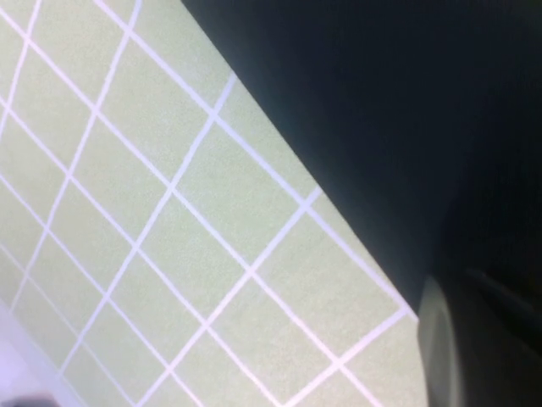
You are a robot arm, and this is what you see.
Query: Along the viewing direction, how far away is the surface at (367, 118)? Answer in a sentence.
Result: The z-distance from the camera to the surface at (367, 118) is 6.0 inches.
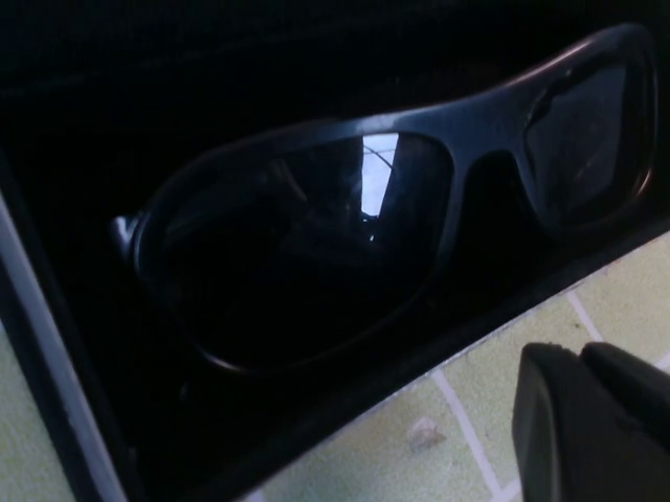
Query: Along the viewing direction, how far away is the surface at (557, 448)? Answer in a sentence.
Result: The z-distance from the camera to the surface at (557, 448) is 3.1 inches.
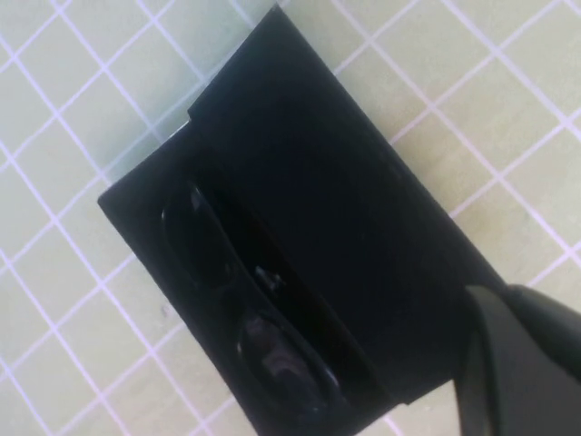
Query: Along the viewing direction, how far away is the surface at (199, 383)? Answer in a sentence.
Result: The z-distance from the camera to the surface at (199, 383) is 12.3 inches.
